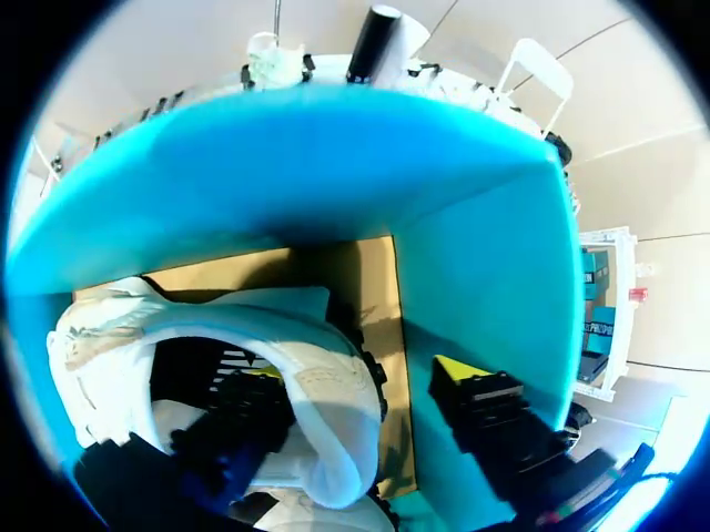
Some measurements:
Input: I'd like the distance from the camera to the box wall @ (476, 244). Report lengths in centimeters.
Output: Approximately 8.9 cm.
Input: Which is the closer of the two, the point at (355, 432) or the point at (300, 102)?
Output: The point at (300, 102).
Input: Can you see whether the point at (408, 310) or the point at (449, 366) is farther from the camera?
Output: The point at (408, 310).
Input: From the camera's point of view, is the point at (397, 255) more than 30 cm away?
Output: Nope.
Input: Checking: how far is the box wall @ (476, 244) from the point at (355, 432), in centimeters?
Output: Approximately 8.4 cm.
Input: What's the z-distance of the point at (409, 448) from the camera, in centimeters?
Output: Approximately 17.8 cm.
